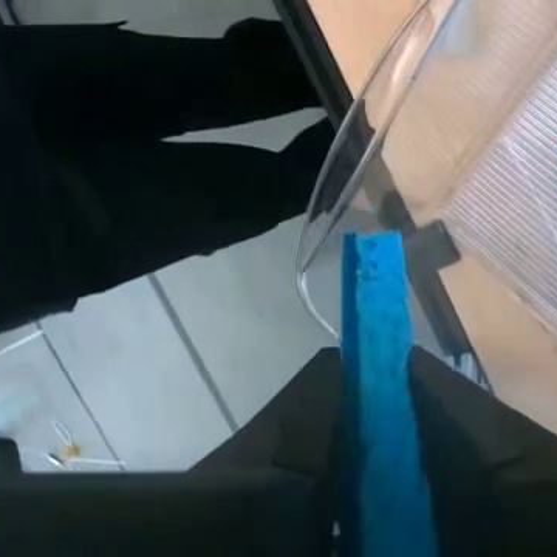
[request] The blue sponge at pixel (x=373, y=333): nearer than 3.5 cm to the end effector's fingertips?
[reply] Yes.
